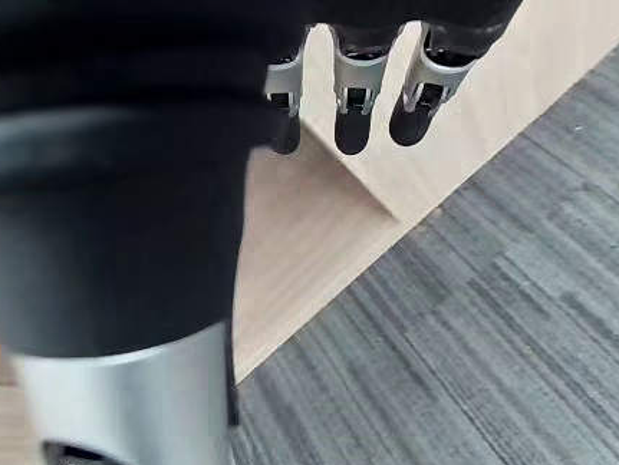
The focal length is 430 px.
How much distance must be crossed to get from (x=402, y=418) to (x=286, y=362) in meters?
0.200

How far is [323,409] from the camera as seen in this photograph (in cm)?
64.2

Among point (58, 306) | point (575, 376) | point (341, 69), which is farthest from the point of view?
point (575, 376)

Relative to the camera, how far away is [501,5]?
0.090 metres

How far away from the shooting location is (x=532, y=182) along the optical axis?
0.609 meters

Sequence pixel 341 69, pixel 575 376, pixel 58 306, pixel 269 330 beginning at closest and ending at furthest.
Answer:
1. pixel 58 306
2. pixel 341 69
3. pixel 575 376
4. pixel 269 330

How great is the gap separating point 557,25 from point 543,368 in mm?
402

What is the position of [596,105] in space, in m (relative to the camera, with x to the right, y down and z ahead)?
(0.383, -0.169, 0.601)

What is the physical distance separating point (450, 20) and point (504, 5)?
1.1 centimetres

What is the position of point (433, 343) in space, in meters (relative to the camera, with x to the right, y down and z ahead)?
(0.170, 0.154, 0.601)

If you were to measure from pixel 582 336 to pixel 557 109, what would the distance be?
0.311 m

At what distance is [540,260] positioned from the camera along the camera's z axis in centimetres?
57.4

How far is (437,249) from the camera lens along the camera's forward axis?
2.100 feet

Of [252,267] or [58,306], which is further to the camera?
[252,267]

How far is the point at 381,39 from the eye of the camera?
0.133 meters

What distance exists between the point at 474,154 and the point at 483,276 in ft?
0.558

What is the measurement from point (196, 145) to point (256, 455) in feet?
2.354

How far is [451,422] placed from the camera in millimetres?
559

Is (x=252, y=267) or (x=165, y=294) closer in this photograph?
(x=165, y=294)

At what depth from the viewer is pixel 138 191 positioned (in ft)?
0.156

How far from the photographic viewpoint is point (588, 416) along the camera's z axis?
1.635 ft

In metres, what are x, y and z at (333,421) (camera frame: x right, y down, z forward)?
(0.035, 0.279, 0.630)

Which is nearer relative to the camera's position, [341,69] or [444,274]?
[341,69]
